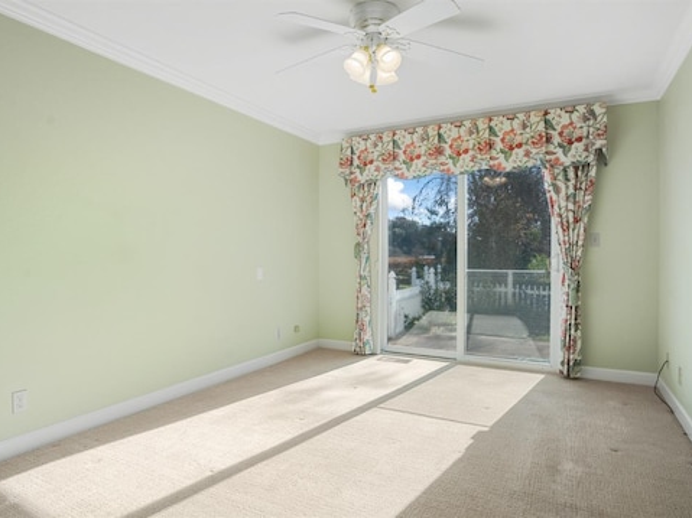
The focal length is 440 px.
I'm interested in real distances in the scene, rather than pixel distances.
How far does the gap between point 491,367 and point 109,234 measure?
141 inches

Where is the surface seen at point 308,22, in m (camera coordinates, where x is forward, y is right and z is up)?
(2.27, -0.19, 1.23)

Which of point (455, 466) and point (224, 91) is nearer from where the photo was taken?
point (455, 466)

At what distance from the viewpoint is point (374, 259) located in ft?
16.4

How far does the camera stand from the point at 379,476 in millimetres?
2252

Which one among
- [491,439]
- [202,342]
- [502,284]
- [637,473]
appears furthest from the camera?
[502,284]

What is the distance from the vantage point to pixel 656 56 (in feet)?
10.1

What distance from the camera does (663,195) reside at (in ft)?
11.6

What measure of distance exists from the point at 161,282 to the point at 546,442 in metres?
2.86

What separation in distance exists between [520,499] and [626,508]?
0.45 metres

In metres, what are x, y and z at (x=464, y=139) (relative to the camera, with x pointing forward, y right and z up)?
(4.33, 1.17, 1.18)

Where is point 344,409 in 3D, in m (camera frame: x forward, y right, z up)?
(3.23, -0.01, -1.11)

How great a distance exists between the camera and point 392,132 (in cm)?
468

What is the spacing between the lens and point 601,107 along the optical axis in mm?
3790

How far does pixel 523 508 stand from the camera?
6.46 ft

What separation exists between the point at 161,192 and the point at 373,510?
261 centimetres

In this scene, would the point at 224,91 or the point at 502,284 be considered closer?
the point at 224,91

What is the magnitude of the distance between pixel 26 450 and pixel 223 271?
187cm

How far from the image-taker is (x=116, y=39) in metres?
2.84

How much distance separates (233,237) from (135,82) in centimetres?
147

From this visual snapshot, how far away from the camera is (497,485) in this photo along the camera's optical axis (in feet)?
7.10

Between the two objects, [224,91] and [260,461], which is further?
[224,91]

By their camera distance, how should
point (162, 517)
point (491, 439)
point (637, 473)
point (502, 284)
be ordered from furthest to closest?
point (502, 284), point (491, 439), point (637, 473), point (162, 517)
